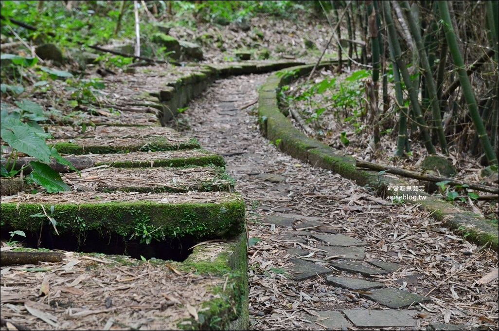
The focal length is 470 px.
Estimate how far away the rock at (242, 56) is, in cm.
1095.3
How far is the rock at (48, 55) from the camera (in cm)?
522.7
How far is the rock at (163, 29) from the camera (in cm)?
964.1
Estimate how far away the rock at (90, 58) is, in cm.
618.0
